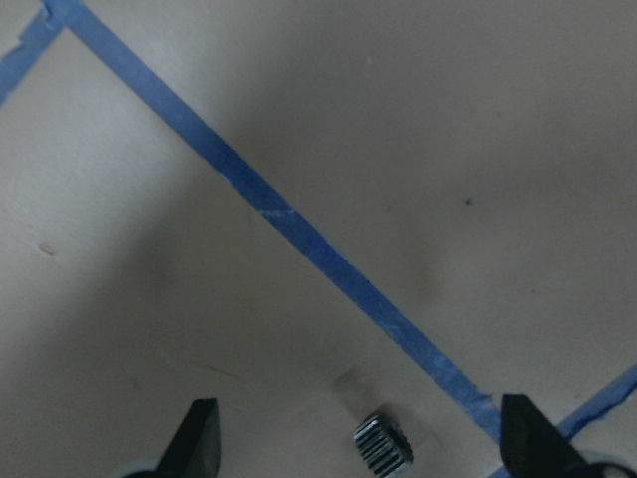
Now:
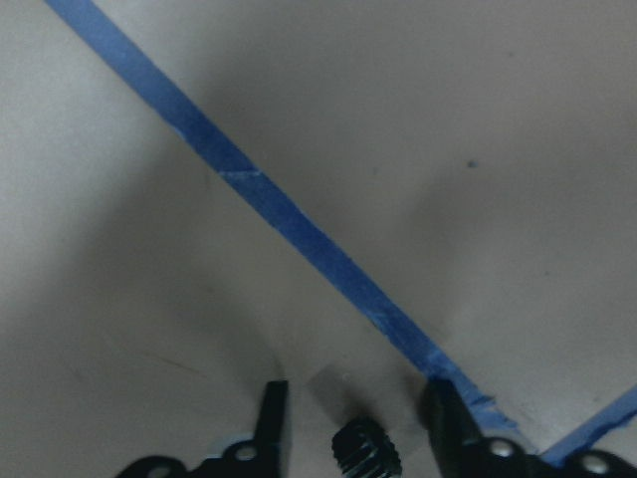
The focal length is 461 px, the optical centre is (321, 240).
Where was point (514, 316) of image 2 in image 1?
[506, 327]
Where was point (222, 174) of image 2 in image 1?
[261, 212]
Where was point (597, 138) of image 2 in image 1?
[573, 181]
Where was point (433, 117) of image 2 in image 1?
[437, 164]
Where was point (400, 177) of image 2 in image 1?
[410, 213]
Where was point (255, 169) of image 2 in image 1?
[289, 208]
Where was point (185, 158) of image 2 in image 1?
[230, 199]
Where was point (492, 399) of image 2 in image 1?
[489, 397]
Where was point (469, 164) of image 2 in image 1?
[466, 203]
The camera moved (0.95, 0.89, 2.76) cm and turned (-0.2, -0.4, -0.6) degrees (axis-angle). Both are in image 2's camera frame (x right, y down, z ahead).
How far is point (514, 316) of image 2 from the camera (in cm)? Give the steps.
In image 1: (506, 327)
Lens distortion: small
Without the rotation = (506, 327) rotated by (0.2, 0.4, 0.6) degrees = (509, 328)
Shift in y = 328 - 316 = 12 px
Pixels from centre = 328 - 240 = 88 px
Depth = (focal length · move down - pixels from centre · move ahead) / shift = (461 · 0.89 - 88 · 2.76) / 12 = (410.29 - 242.88) / 12 = 167.41 / 12 = 14.0 cm
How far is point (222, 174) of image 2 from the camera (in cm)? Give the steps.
In image 1: (261, 212)
Lens distortion: small
Without the rotation = (261, 212) rotated by (0.2, 0.4, 0.6) degrees = (265, 210)
Shift in x = 265 - 222 = 43 px
Pixels from centre = 265 - 321 = -56 px
Depth = (focal length · move right - pixels from centre · move ahead) / shift = (461 · 0.95 - (-56) · 2.76) / 43 = (437.95 - (-154.56)) / 43 = 592.51 / 43 = 13.8 cm
